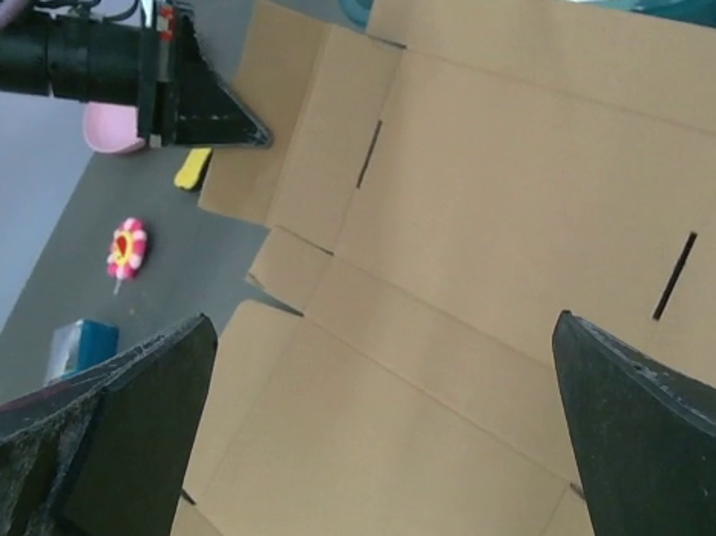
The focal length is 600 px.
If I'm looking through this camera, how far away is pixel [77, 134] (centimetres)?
86 centimetres

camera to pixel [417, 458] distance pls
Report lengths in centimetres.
44 centimetres

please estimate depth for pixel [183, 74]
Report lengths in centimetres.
43 centimetres

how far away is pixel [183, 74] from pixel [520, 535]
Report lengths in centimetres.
39 centimetres

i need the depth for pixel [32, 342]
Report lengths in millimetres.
743 millimetres

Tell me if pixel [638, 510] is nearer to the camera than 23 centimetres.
Yes

